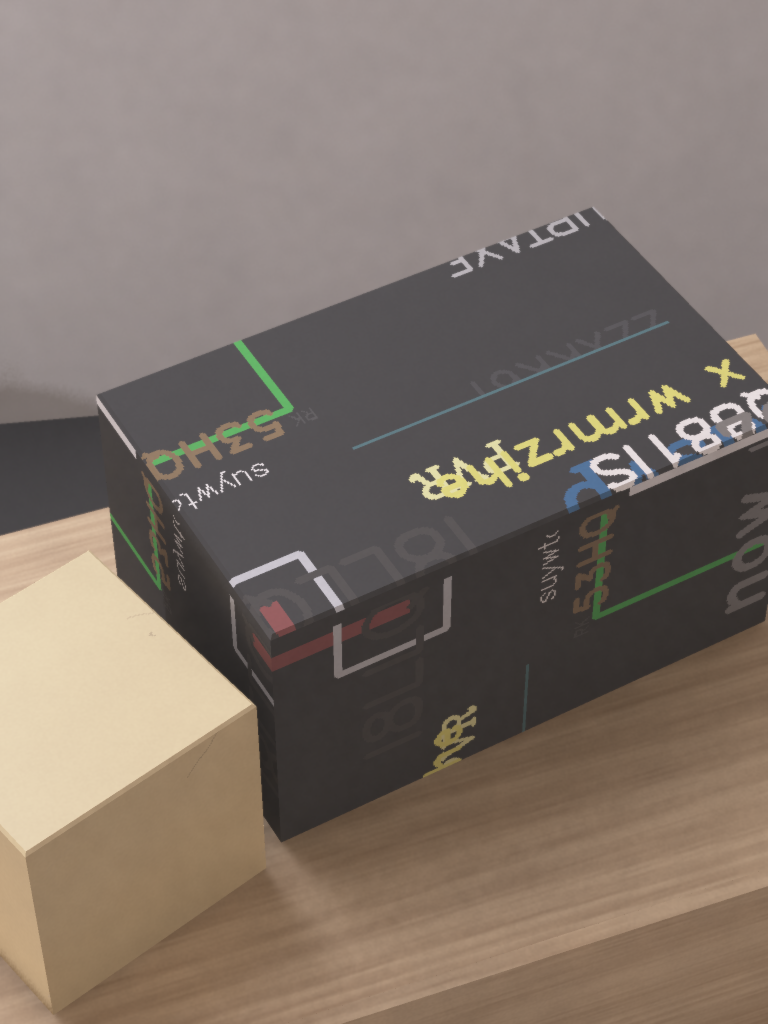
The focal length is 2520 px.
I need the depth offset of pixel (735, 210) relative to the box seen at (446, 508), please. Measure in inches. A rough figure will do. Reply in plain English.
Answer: Seen from the camera, pixel (735, 210) lies further off than the box seen at (446, 508) by about 21 in.
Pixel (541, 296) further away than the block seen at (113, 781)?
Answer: yes
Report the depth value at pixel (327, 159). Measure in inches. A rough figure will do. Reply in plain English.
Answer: The distance from the camera to pixel (327, 159) comes out to 39 in.
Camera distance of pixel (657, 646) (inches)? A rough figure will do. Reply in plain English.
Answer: Along the camera's viewing axis, pixel (657, 646) is 22 in out.
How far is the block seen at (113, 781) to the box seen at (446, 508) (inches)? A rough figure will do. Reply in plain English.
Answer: The block seen at (113, 781) and the box seen at (446, 508) are 4 in apart.
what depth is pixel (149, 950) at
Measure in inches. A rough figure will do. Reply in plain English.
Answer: The estimated depth of pixel (149, 950) from the camera is 20 in.
